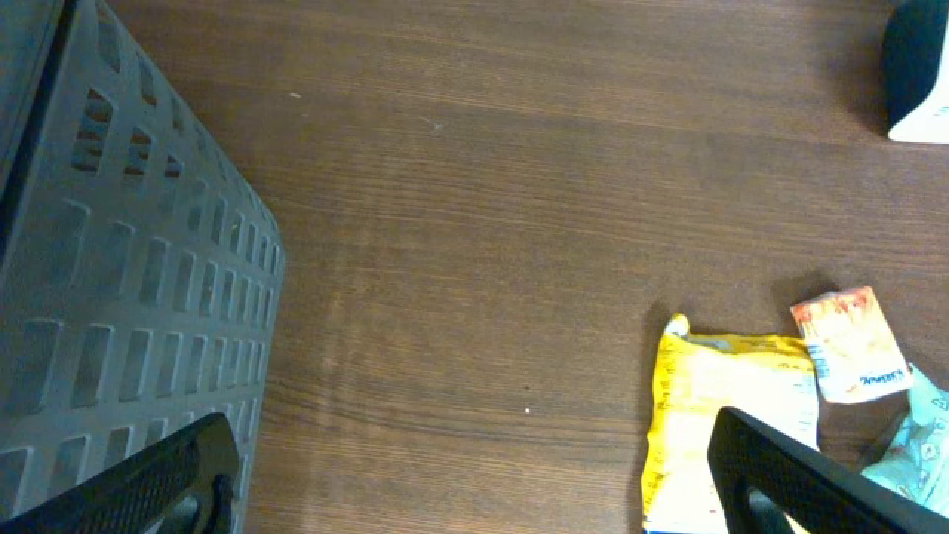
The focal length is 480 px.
Should the hand be moved left or right to match up with the pale green packet near (911, 469)? The pale green packet near (911, 469) is positioned to the gripper's right.
Between the yellow packet near (743, 371) and the grey slotted basket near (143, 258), which lies closer to the gripper fingers? Between the grey slotted basket and the yellow packet near (743, 371), the end-of-arm tool is nearest to the grey slotted basket.
In the gripper's camera frame: up or down to point at the pale green packet near (911, 469)? Seen from the hand camera, aiming at the pale green packet near (911, 469) calls for a shift down.
remaining TCP advance to the pale green packet near (911, 469)? Moving straight along its axis, the tool tip reaches the level of the pale green packet near (911, 469) after 16.3cm.
What's the remaining forward stroke to the orange packet near (854, 353)? Measured along the approach axis, the fingertips are short of the orange packet near (854, 353) by 21.1cm.
How far sideways must you move the gripper to be aligned with the orange packet near (854, 353)? The left/right gap between the gripper fingers and the orange packet near (854, 353) measures 27.3cm to the right.
